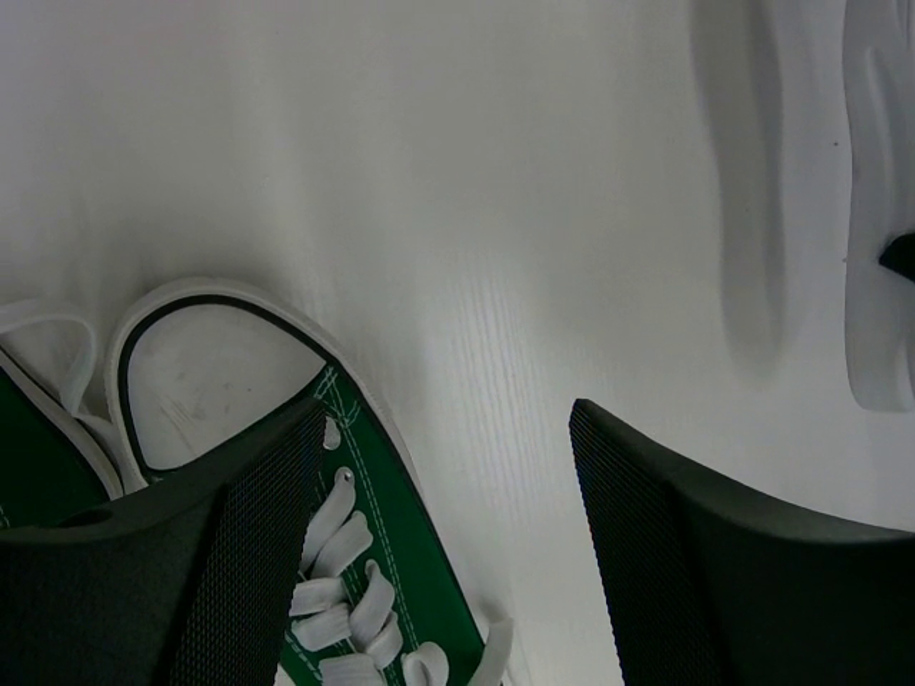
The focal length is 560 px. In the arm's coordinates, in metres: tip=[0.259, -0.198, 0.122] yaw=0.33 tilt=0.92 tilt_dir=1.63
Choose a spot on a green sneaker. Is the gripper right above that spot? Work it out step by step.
Green sneaker: at (208, 356)
Spot straight below the gripper: (369, 386)
Gap right in the image: about -0.064 m
Gap up in the image: about 0.014 m
Image right, in the arm's axes = (cos(yaw), sin(yaw)) = (cos(0.33), sin(0.33)) = (0.946, 0.324)
Image up, in the arm's axes = (-sin(yaw), cos(yaw)) = (-0.324, 0.946)
Move = gap right * image right + gap up * image up = -0.064 * (0.946, 0.324) + 0.014 * (-0.324, 0.946) = (-0.065, -0.007) m
Target = tip + move = (0.259, -0.198) + (-0.065, -0.007) = (0.194, -0.205) m
Length of the move = sqrt((-0.065)^2 + (-0.007)^2) = 0.065 m
Lined up (within 0.02 m)? 0.065 >= 0.02, so no
